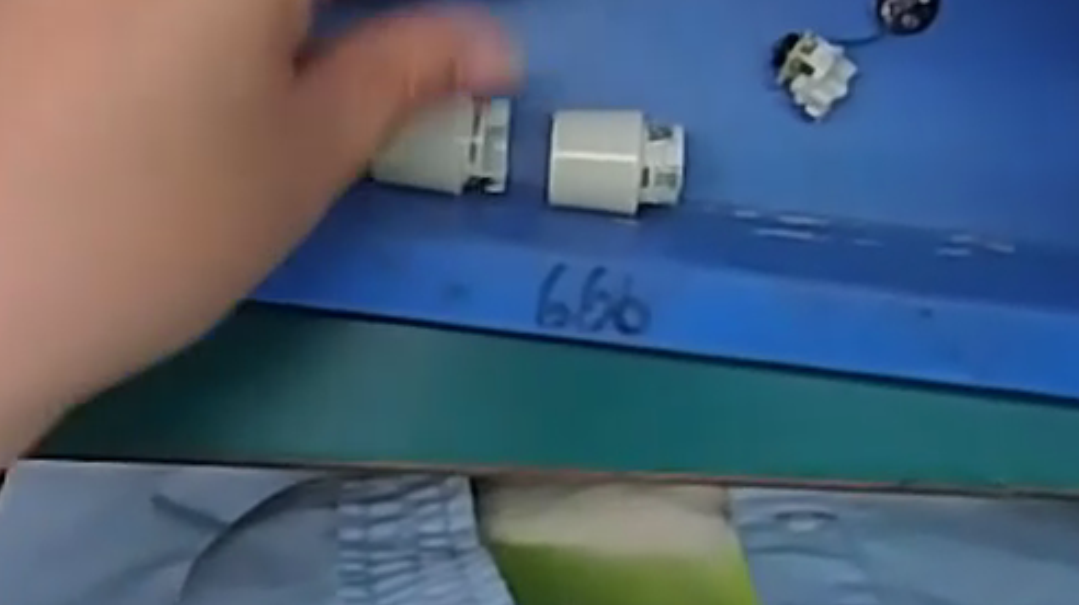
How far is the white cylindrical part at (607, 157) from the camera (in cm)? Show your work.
Edges: (547, 161), (686, 161)
Real size ≈ 2.9 cm
Apparent size = 686 - 547 = 139 px
Focal length ≈ 1510 px
Distance from the camera = focal length × real size / apparent size = 1510 × 2.9 / 139 = 31.5 cm
